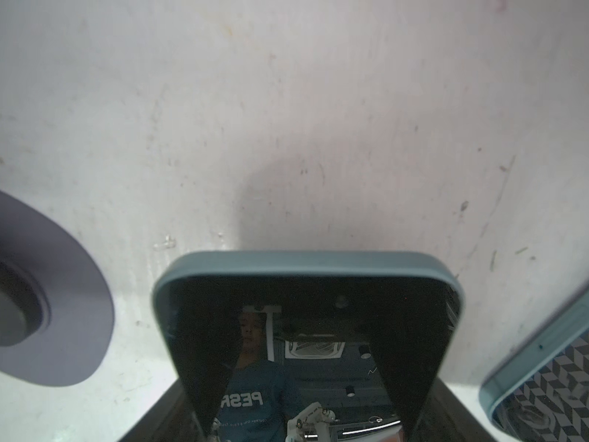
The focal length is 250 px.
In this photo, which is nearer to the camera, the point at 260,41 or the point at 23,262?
the point at 260,41

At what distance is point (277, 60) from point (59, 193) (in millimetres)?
81

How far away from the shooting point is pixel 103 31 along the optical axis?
2.74 inches

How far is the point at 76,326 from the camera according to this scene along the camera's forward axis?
9.9 cm

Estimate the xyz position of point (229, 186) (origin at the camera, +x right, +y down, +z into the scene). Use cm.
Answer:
(-2.0, -1.0, 7.8)

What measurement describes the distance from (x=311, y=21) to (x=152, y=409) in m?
0.103

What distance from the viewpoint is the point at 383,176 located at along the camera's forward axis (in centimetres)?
7.4

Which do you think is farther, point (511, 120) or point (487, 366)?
point (487, 366)

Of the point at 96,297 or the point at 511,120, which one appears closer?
the point at 511,120

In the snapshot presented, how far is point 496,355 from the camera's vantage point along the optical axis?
0.087 meters

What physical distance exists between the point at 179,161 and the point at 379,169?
2.41 inches

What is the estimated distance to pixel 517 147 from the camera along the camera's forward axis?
6.8 centimetres

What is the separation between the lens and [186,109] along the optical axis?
0.073 m

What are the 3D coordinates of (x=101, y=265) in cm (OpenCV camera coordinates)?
(-7.0, 1.6, 9.0)

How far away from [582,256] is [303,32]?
4.17 inches

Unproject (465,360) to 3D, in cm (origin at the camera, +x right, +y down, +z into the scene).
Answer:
(6.5, 5.0, 8.9)

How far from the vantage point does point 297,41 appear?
0.066 meters

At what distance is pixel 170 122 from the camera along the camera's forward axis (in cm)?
7.5

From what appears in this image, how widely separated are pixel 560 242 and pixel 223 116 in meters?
0.110

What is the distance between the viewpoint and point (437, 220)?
0.076 m

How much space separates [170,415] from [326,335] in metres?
0.050
